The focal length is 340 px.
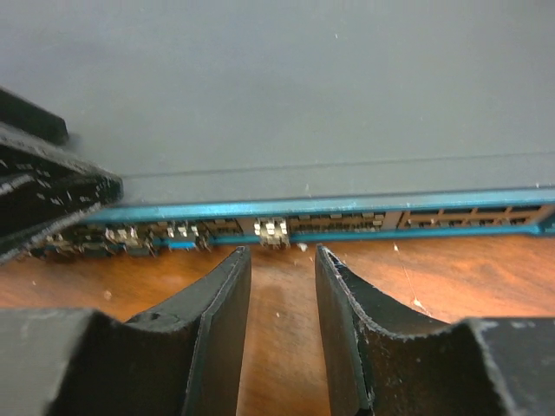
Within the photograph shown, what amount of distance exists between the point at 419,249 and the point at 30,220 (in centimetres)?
16.2

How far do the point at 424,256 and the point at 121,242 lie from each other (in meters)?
0.15

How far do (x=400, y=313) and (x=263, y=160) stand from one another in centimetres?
9.4

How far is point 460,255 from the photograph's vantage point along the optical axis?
0.540ft

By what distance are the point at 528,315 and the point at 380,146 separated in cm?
9.8

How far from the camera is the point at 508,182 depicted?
0.436 feet

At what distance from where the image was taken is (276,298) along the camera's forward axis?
0.17 meters

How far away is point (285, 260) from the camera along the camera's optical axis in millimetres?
175

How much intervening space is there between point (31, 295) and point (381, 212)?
0.19 meters

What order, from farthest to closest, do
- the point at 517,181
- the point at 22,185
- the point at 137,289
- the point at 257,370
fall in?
the point at 137,289 → the point at 257,370 → the point at 517,181 → the point at 22,185

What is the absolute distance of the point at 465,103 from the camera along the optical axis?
15.2 centimetres

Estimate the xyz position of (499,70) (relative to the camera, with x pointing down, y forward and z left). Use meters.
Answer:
(-0.067, 0.159, -0.101)

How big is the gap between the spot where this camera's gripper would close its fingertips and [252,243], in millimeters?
33

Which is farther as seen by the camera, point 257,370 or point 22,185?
point 257,370

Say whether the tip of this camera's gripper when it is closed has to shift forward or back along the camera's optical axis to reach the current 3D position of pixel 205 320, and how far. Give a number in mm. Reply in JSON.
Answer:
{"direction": "back", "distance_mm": 78}

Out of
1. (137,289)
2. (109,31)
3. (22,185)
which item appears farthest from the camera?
(109,31)

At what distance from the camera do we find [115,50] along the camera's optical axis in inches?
7.89

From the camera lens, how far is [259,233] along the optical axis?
0.486 feet

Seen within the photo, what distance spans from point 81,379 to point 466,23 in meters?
0.21

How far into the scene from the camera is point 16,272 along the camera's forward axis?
0.19 m

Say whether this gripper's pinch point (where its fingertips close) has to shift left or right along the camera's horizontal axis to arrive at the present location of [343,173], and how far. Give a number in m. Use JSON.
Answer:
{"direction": "right", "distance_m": 0.026}

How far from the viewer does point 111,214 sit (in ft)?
0.48

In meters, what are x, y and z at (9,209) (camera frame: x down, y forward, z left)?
(-0.001, 0.105, 0.085)

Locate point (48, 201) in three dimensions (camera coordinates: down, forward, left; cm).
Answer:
(-0.4, 11.4, 8.0)

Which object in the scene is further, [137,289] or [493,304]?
[137,289]

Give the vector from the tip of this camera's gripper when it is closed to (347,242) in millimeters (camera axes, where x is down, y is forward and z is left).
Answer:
(-3, 25, -33)

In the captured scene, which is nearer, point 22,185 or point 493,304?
point 22,185
